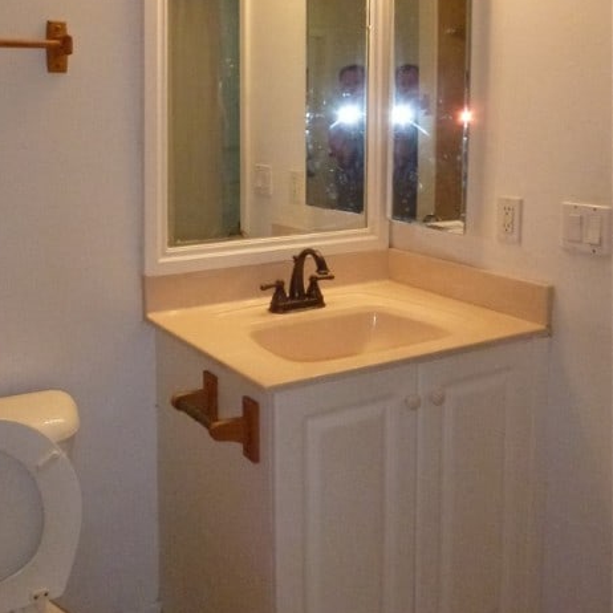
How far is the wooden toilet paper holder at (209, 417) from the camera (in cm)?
158.1
